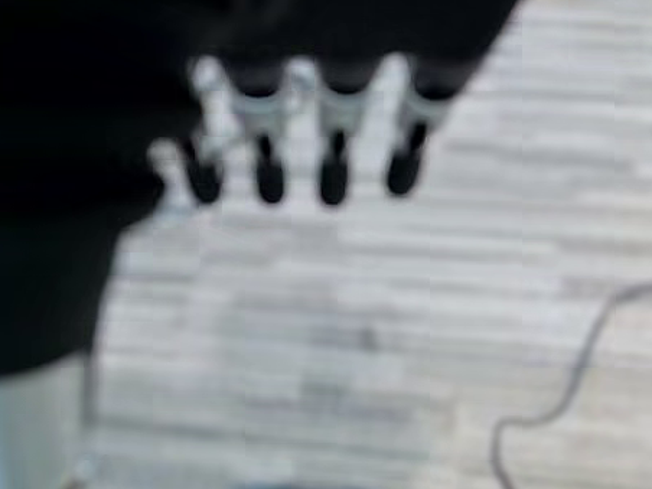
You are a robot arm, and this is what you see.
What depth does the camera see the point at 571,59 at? around 92.6 cm
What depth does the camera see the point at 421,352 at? around 64.8 cm
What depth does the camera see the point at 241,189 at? around 80.4 cm
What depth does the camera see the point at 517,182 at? around 78.9 cm
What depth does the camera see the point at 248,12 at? around 6.9 cm
